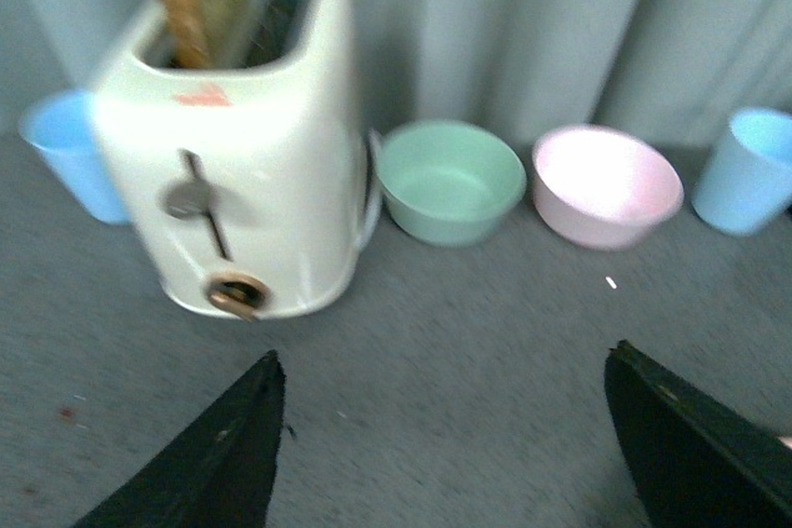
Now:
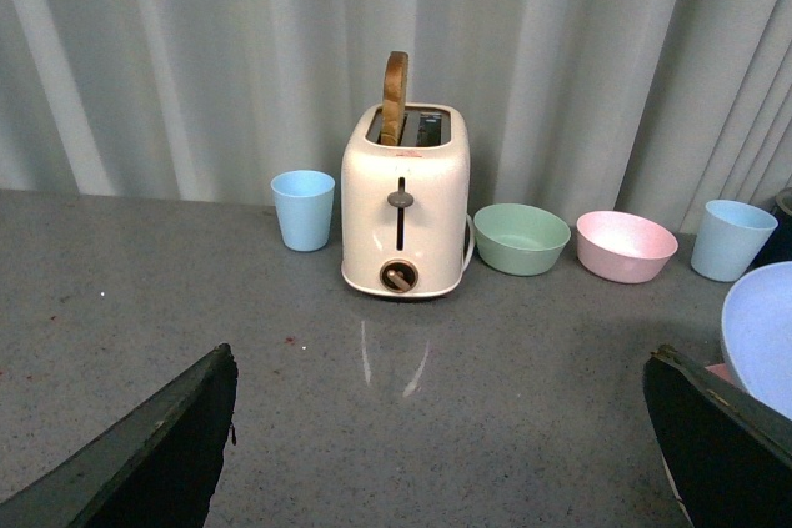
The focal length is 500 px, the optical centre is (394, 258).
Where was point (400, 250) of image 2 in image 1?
[226, 261]
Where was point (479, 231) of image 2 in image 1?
[383, 184]
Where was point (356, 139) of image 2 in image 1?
[118, 59]
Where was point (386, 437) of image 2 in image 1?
out of view
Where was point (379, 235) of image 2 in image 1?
[181, 240]
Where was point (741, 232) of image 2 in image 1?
[771, 171]
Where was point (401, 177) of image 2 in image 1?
[190, 153]
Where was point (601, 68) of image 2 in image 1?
out of view
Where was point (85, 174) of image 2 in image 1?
out of view
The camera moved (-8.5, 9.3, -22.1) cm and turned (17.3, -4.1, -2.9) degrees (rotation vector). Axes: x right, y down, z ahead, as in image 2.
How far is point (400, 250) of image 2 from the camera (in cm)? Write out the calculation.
Same point in image 1: (226, 261)
Lens distortion: small
Without the rotation = (226, 261) rotated by (-17.3, 4.1, 2.9) degrees = (255, 407)
Shift in y = 407 - 250 = 157 px
Pixels from centre = 407 - 258 = 149 px
Depth = (focal length * move down - pixels from centre * move ahead) / shift = (500 * 9.3 - 149 * (-22.1)) / 157 = (4650 - (-3292.9)) / 157 = 7942.9 / 157 = 50.6 cm
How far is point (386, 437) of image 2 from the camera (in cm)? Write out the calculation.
Same point in image 1: out of view, so can't triangulate
Depth by eye: about 40.1 cm
